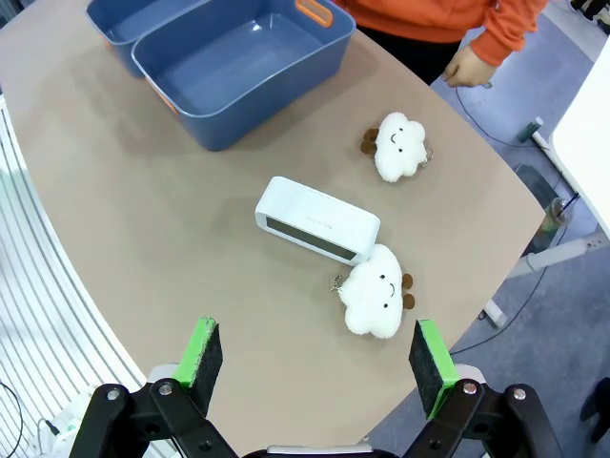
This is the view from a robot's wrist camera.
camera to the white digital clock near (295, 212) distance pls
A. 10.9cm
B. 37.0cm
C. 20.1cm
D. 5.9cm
B.
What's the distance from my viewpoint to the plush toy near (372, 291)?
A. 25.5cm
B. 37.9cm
B.
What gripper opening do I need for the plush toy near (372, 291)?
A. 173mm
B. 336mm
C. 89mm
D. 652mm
C.
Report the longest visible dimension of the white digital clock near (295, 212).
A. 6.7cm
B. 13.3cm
B.
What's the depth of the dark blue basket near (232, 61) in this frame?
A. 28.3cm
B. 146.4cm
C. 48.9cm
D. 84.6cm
C.
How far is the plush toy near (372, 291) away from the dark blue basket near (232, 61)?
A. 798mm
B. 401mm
B.
